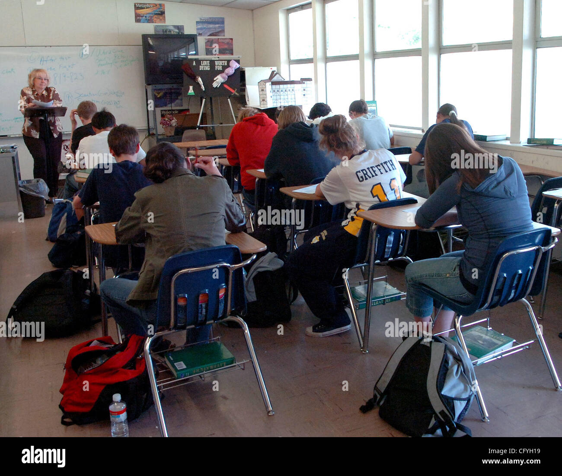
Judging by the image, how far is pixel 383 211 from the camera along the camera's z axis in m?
2.79

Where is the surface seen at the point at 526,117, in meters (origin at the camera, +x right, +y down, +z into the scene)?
(2.01, -0.99, 4.58)

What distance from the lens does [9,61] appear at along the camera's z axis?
7152 mm

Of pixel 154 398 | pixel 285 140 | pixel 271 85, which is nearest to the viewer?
pixel 154 398

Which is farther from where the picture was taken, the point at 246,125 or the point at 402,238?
the point at 246,125

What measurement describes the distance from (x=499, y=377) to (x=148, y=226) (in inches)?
68.9

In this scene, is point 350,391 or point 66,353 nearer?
point 350,391

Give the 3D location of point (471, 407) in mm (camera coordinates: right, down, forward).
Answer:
(817, 725, 2389)

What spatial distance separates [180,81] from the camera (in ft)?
26.2

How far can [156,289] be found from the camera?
2.28 meters

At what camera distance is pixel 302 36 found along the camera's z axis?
7.84 meters

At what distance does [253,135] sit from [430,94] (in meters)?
2.03

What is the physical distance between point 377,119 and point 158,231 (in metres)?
3.30

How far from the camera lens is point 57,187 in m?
7.00

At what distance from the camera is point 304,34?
7.79 meters

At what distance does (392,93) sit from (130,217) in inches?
187

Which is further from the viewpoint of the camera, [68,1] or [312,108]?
[68,1]

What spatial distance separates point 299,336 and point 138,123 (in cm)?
591

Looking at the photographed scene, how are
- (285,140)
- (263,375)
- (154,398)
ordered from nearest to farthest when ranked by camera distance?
(154,398) → (263,375) → (285,140)

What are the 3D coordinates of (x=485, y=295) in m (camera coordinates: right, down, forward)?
(0.81, 0.23, 2.21)

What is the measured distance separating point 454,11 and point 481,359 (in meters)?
4.01

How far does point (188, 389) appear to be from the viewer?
2629 mm

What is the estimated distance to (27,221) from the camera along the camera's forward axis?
596 cm
